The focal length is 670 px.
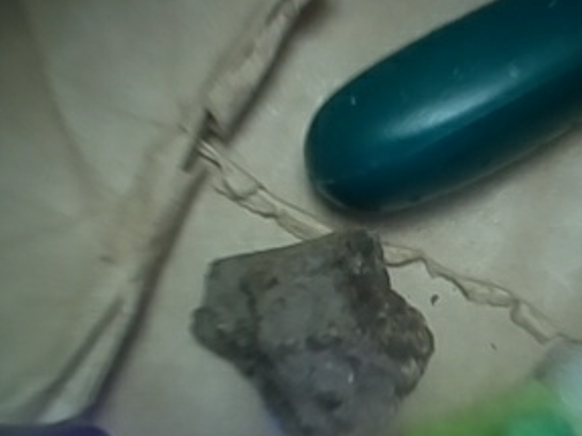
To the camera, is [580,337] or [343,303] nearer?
[343,303]

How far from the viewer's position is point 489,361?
0.396 feet

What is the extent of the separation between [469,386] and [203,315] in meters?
0.050

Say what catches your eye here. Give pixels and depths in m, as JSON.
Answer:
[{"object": "brown paper bag", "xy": [15, 84], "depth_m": 0.125}]

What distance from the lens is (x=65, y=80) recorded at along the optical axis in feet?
0.410

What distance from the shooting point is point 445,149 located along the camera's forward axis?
0.107m

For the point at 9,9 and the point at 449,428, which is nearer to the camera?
the point at 449,428

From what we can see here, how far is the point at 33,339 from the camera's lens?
0.383ft

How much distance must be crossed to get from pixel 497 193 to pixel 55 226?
0.264ft

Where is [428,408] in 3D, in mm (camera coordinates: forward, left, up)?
(119, -25, -35)

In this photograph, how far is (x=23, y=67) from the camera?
0.125 m

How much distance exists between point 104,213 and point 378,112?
5.1 centimetres

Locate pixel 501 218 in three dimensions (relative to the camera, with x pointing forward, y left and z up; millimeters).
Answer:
(123, -40, 0)

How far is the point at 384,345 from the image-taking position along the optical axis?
9.1cm

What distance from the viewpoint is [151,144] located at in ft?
0.403

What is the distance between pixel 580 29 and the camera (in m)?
0.108

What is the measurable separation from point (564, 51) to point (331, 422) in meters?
0.070
